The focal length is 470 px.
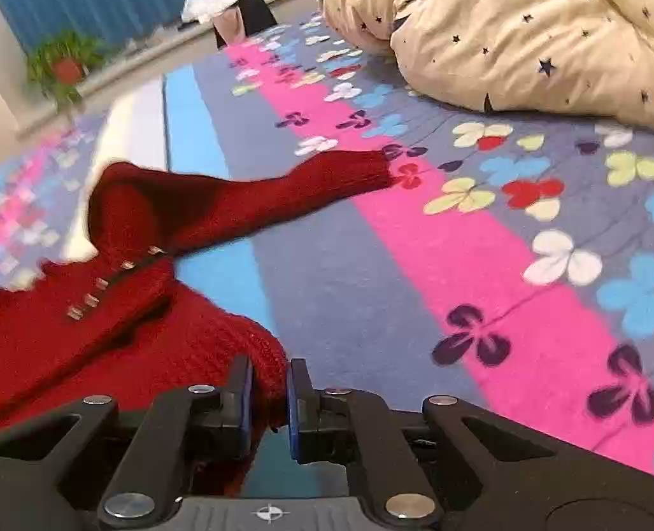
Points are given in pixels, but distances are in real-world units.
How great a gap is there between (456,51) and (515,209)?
0.25m

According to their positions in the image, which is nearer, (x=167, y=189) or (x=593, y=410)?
(x=593, y=410)

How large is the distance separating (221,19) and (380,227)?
1.73 metres

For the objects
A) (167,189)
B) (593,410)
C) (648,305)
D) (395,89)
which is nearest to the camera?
(593,410)

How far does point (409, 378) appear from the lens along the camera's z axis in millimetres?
335

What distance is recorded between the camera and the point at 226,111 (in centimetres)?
95.2

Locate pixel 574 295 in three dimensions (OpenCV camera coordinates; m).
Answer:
(0.194, 0.024, 0.338)

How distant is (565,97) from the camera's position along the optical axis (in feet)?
1.63

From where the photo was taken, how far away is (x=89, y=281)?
0.54 metres

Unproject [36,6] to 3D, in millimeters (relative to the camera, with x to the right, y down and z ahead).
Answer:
(-1545, -1426, 1966)

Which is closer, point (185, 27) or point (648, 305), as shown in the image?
point (648, 305)

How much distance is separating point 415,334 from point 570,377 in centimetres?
12.5

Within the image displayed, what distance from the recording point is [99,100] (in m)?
1.82

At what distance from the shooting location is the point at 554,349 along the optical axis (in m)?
0.31

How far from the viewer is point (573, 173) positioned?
0.45 meters

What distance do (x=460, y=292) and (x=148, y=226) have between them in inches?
13.29

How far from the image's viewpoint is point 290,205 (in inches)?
21.28

